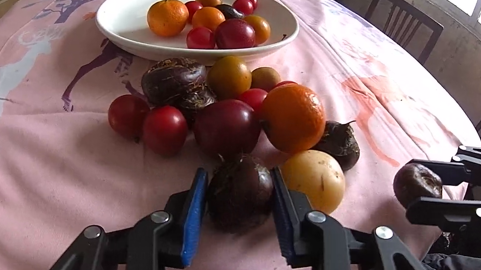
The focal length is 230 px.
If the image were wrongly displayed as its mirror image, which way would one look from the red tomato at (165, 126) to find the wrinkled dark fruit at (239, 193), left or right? left
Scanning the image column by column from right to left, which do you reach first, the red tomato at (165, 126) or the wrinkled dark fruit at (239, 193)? the wrinkled dark fruit
